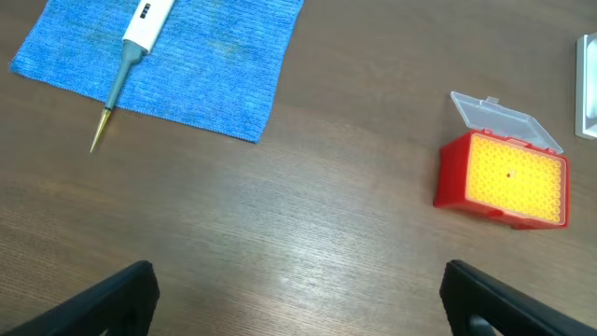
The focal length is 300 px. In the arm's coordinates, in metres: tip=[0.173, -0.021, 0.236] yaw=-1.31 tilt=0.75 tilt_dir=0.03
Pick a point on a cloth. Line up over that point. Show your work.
Cloth: pixel (201, 84)
Going straight down, the gripper lands at: (257, 257)
Gap right in the image: about -0.079 m
Gap up in the image: about 0.198 m
Image right, in the arm's axes = (cos(yaw), sin(yaw)) = (cos(-1.31), sin(-1.31)) = (0.258, -0.966)
Image up, in the arm's axes = (-sin(yaw), cos(yaw)) = (0.966, 0.258)
Move = gap right * image right + gap up * image up = -0.079 * (0.258, -0.966) + 0.198 * (0.966, 0.258) = (0.171, 0.127) m
New position = tip + move = (0.173, -0.021) + (0.171, 0.127) = (0.344, 0.106) m
Distance to move = sqrt(0.171^2 + 0.127^2) = 0.213 m
Lined up already (within 0.02 m)? 0.213 >= 0.02, so no
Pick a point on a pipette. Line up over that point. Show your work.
Pipette: pixel (154, 17)
Going straight down, the gripper lands at: (257, 257)
Gap right in the image: about -0.140 m
Gap up in the image: about 0.271 m
Image right, in the arm's axes = (cos(yaw), sin(yaw)) = (cos(-1.31), sin(-1.31)) = (0.258, -0.966)
Image up, in the arm's axes = (-sin(yaw), cos(yaw)) = (0.966, 0.258)
Move = gap right * image right + gap up * image up = -0.140 * (0.258, -0.966) + 0.271 * (0.966, 0.258) = (0.226, 0.205) m
New position = tip + move = (0.173, -0.021) + (0.226, 0.205) = (0.399, 0.184) m
Distance to move = sqrt(0.226^2 + 0.205^2) = 0.305 m
Lined up already (within 0.02 m)? 0.305 >= 0.02, so no
